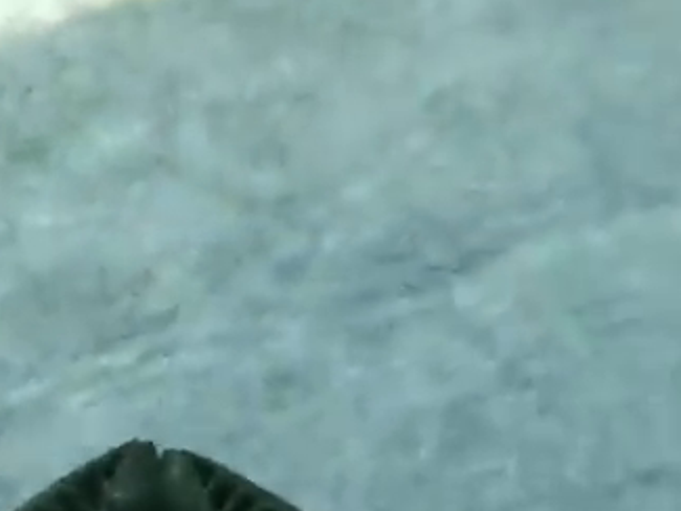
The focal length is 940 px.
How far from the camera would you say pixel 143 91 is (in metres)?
0.170

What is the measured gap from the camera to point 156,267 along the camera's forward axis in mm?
163

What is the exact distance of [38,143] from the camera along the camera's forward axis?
0.552 feet

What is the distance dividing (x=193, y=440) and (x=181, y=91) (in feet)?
0.205

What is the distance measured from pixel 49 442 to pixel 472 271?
0.078 m

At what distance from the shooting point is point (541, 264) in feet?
0.528

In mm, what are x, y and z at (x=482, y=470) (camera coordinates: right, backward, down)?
(23, -154, 35)

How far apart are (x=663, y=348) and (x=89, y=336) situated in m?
0.095

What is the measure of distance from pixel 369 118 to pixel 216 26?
3.3cm

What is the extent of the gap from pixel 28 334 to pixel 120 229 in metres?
0.025

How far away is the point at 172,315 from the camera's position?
16.1cm

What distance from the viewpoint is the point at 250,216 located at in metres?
0.164

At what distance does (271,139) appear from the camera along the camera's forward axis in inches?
6.57

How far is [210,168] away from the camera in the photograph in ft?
0.545

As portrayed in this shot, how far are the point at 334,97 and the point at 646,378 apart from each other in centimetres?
7.0

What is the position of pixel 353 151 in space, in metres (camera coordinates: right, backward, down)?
(0.002, -0.166, -0.018)

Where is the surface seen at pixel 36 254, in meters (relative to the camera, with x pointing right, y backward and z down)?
(-0.054, -0.164, 0.000)

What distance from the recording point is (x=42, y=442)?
0.517 ft
